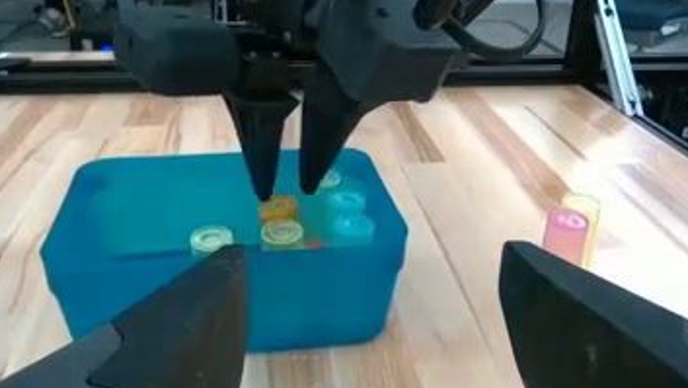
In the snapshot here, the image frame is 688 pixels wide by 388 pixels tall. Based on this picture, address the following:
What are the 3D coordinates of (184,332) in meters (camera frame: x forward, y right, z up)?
(0.074, -0.019, -0.016)

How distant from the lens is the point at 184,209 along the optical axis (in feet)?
1.382

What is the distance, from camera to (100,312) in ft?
1.014

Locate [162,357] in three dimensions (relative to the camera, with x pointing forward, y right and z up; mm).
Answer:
(68, -19, -17)

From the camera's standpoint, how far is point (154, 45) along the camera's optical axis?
255 mm

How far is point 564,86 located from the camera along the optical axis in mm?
787

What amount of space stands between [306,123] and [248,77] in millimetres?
77

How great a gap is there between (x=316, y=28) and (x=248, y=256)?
0.113m

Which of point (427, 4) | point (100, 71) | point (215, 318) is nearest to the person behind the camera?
point (215, 318)

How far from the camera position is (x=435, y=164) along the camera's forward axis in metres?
0.571

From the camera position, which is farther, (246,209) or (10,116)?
(10,116)

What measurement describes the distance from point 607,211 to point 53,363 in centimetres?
49.8

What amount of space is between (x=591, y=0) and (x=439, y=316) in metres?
0.531

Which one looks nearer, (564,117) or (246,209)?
(246,209)

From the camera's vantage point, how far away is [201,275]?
0.092m

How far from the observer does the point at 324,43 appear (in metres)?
0.281

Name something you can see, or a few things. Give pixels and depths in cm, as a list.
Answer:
- teal-blue basket (301, 297): 32.5 cm

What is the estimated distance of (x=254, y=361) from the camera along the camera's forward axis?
33.9 cm
